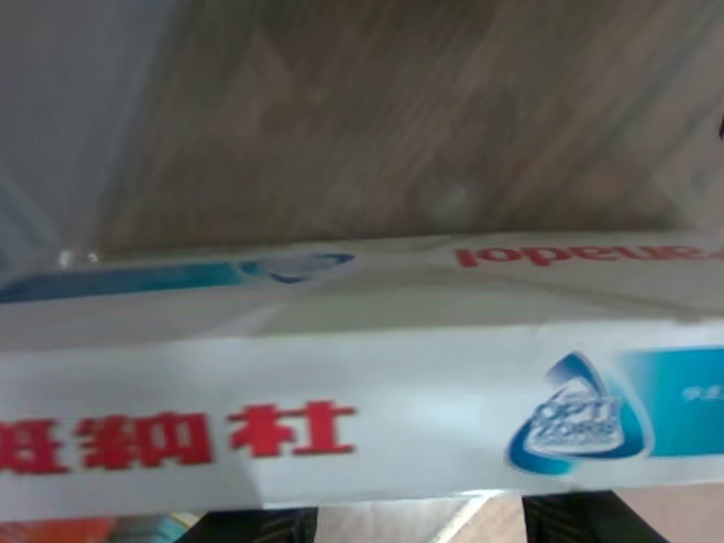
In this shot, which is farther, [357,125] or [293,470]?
[357,125]

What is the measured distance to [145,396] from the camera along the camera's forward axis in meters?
0.06

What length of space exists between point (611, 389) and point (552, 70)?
61mm

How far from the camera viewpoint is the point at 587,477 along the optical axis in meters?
0.07

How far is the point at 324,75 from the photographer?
98 millimetres

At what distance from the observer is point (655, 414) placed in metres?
0.06

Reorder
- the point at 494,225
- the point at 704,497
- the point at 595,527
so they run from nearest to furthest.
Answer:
the point at 595,527 → the point at 494,225 → the point at 704,497

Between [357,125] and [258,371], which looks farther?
[357,125]

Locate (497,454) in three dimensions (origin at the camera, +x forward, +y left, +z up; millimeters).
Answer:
(65, -17, -22)

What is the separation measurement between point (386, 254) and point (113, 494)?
0.176 feet

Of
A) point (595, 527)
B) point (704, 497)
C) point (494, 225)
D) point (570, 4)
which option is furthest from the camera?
point (704, 497)

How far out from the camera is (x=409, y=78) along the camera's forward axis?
9.7 centimetres

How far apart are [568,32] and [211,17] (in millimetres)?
62

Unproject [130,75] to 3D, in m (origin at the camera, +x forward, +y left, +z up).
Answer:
(0.101, 0.041, 0.035)

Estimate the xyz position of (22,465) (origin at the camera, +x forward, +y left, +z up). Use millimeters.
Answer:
(67, 39, -23)

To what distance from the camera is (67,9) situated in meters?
0.10

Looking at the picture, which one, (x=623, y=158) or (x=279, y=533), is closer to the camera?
(x=279, y=533)

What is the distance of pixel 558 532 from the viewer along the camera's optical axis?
7.1 cm

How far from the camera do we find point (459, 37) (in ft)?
0.31

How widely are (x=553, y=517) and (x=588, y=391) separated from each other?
0.02m

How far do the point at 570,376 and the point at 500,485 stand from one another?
0.67 inches

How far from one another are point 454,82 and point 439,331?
5.6cm

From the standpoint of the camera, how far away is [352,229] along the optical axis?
0.11 m
